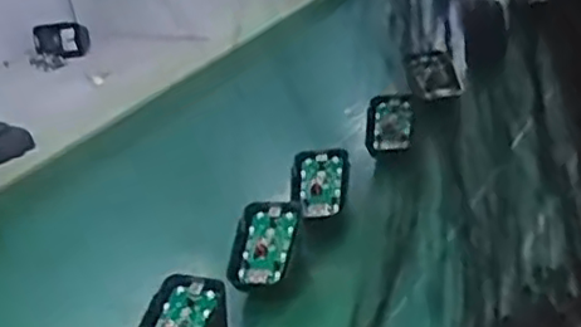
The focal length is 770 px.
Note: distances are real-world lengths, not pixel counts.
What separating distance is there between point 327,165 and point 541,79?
11.33 inches

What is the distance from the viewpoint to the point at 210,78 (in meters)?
0.844

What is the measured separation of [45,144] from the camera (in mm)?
775

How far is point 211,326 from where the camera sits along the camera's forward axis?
470mm

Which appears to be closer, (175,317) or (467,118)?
(175,317)

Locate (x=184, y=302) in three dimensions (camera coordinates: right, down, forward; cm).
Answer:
(-6.4, 8.4, 47.0)

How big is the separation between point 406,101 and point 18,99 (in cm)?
52.6

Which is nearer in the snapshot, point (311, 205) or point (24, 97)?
point (311, 205)

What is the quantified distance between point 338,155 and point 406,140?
0.268 ft

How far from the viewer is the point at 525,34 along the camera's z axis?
0.794 m

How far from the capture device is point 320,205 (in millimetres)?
564

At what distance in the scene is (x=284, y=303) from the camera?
0.507 metres

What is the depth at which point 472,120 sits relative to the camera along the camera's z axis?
0.678m

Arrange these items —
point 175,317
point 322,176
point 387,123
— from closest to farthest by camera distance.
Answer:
point 175,317 → point 322,176 → point 387,123

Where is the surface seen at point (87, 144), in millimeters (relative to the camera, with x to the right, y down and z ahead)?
(-195, -19, 754)

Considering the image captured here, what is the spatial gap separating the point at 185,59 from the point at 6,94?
0.734 feet

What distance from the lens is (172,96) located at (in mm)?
812

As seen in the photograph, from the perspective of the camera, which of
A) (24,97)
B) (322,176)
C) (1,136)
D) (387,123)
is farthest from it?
(24,97)

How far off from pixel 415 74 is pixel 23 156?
1.226ft

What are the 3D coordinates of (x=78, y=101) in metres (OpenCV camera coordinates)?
(-0.267, -0.078, 0.992)

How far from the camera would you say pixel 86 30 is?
0.973m

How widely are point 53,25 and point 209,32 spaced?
0.190 metres

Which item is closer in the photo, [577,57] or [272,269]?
[272,269]
